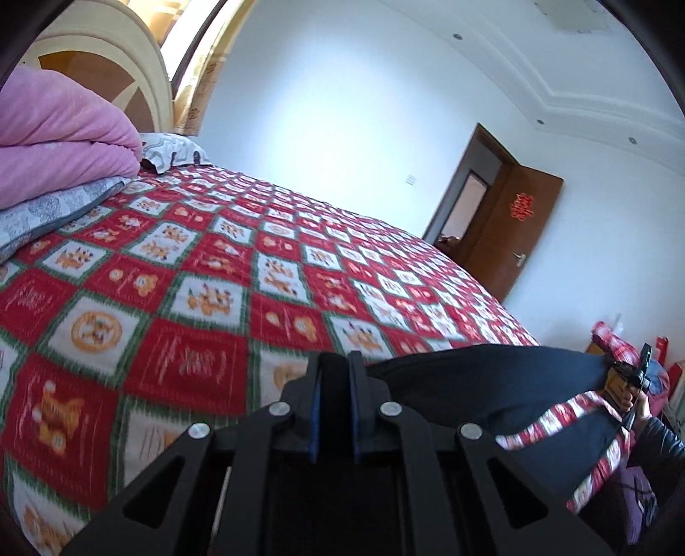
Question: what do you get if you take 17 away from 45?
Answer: you get 28.

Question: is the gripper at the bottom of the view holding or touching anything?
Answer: it looks like it's gripping some dark fabric on the bed.

Question: Looking at this photo, what's the depth of point 123,409, in metres?
Answer: 0.12 m

Question: Report the depth value at the bedspread at pixel 171,278. (Unit: metres)
Answer: 0.26 m

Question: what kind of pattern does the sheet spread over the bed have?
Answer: checked squares with cartoon animals

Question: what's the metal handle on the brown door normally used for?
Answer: it's used for opening and closing the door.

